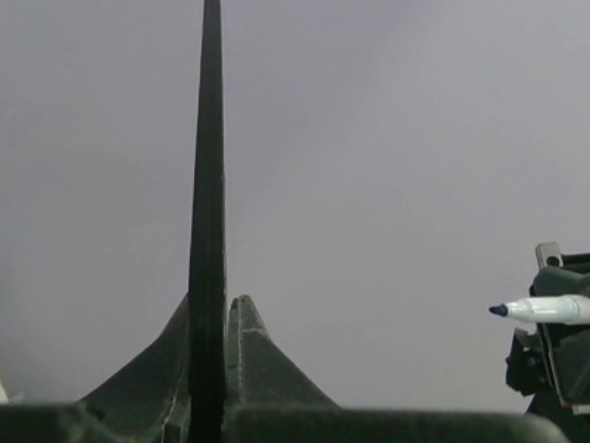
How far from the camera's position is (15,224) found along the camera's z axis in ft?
2.13

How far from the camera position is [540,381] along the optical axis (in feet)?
1.19

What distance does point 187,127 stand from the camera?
25.59 inches

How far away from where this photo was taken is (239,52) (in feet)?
2.08

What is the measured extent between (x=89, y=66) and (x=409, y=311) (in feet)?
1.53

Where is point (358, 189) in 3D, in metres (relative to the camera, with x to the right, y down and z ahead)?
(0.071, -0.037, 0.669)

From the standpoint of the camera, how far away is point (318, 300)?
691 mm

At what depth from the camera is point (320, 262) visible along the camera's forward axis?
0.68 m

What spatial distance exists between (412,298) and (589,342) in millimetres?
474

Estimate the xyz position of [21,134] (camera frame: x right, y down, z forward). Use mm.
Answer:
(-312, -99, 633)

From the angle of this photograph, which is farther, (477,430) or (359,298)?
(359,298)

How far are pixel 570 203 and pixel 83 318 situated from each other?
58.7 cm

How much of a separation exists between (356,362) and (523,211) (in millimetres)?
264

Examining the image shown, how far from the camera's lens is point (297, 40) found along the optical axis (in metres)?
0.64

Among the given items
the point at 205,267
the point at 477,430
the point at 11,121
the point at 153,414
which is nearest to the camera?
the point at 477,430

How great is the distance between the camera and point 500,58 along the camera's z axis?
652mm

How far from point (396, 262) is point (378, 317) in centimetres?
7.0

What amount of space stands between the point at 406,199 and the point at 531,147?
0.15 metres

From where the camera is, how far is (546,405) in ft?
1.27

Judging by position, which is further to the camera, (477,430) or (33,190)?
(33,190)

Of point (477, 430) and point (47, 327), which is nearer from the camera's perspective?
point (477, 430)

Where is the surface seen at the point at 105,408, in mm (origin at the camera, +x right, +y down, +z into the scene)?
(-25, 24, 72)

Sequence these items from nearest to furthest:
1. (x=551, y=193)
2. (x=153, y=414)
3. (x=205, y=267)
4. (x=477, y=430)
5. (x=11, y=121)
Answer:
(x=477, y=430) → (x=153, y=414) → (x=205, y=267) → (x=11, y=121) → (x=551, y=193)
